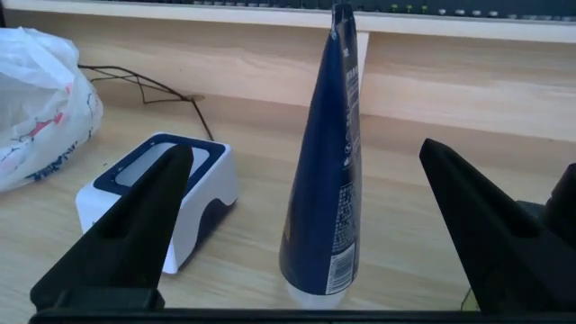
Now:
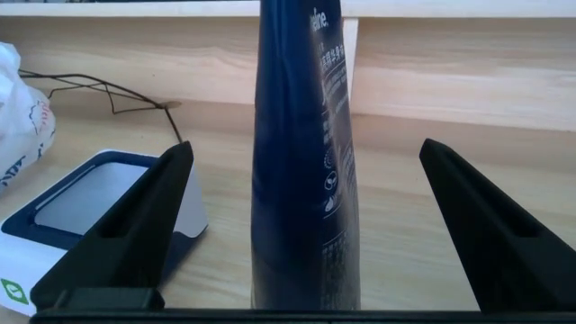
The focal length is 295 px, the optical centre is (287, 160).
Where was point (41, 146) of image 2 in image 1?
[92, 128]
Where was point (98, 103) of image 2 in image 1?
[130, 94]
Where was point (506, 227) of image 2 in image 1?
on the gripper
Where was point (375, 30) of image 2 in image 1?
[385, 41]
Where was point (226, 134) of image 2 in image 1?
[248, 126]
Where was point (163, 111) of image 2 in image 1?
[190, 103]
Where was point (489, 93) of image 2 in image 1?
[482, 102]
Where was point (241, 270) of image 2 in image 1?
[267, 233]
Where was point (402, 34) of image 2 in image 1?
[408, 46]
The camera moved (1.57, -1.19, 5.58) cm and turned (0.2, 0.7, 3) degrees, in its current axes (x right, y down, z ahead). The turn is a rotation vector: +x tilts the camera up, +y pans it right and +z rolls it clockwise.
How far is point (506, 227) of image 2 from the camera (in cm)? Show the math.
In image 1: it moves with the camera, so can't triangulate
Estimated depth ≈ 7.9 cm
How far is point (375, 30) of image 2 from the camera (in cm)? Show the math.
In image 1: (385, 41)
Lens distortion: small
With the camera's turn undone = (385, 41) rotated by (-0.2, -0.7, -3) degrees = (375, 38)
Shift in y = 38 - 30 = 8 px, too small to triangulate
Estimated depth ≈ 39.5 cm
